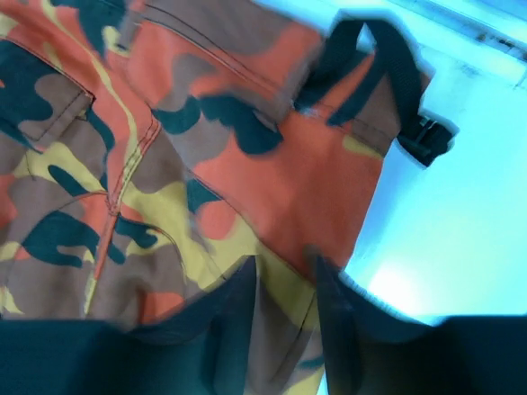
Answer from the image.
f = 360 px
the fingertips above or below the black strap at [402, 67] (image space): Below.
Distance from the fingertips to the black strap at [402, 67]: 13 cm.
